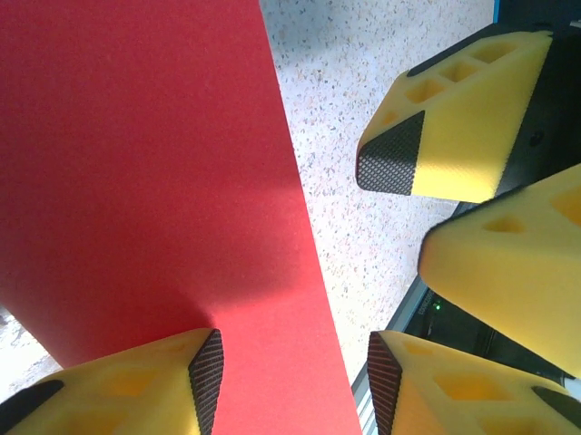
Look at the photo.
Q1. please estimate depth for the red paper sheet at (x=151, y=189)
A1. 3.0 in

